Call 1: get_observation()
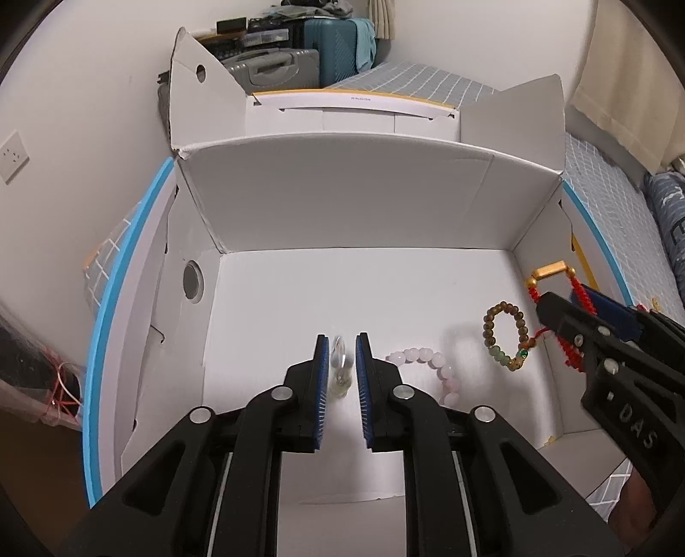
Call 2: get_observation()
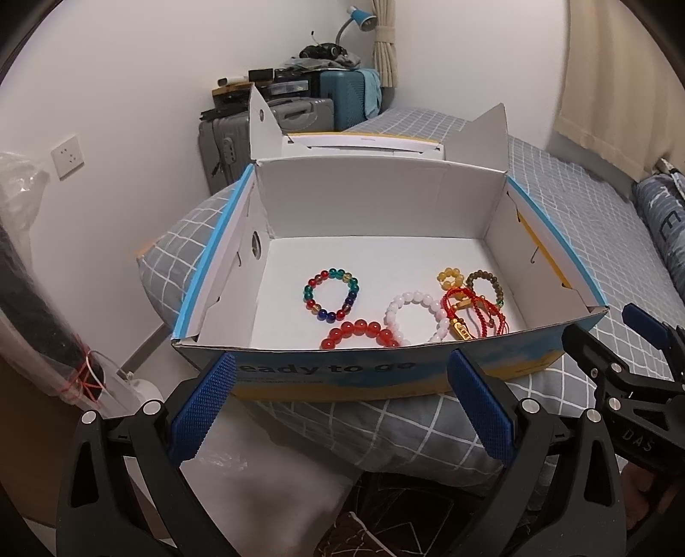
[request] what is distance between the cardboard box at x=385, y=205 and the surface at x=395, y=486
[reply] 447 millimeters.
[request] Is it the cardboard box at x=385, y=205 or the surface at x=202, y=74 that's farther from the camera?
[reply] The surface at x=202, y=74.
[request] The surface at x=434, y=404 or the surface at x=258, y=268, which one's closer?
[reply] The surface at x=434, y=404.
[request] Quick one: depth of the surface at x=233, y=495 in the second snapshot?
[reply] 536 millimeters.
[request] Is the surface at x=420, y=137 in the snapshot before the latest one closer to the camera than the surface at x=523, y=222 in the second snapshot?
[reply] Yep.
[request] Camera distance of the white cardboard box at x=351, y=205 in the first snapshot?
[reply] 207 millimeters.
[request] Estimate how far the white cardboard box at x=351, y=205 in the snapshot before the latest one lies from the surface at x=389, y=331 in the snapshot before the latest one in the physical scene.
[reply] 107 millimeters.
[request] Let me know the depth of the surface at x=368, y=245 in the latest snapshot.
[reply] 354 millimeters.
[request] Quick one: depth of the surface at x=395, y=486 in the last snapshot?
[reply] 339 millimeters.
